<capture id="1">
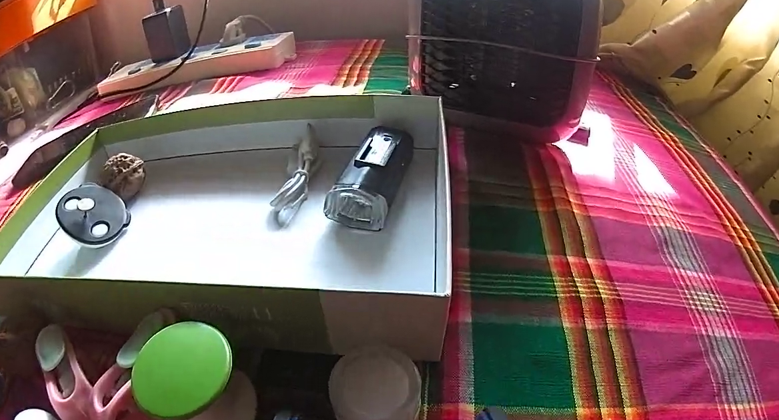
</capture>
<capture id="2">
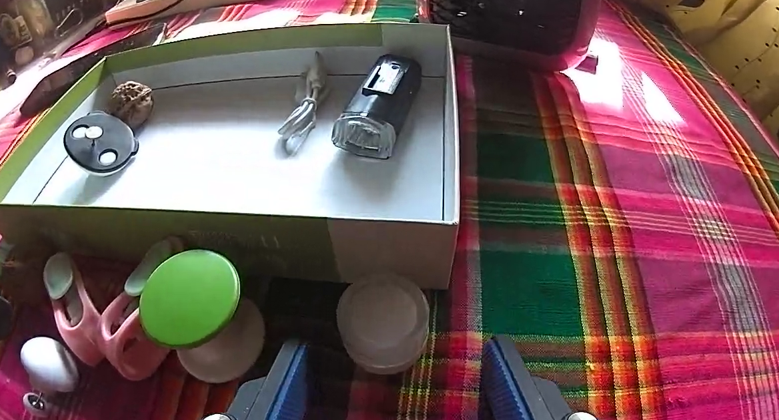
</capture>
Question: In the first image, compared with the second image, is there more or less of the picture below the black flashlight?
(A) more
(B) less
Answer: B

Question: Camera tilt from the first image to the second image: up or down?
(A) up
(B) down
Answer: B

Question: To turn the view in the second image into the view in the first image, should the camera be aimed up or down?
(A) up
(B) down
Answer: A

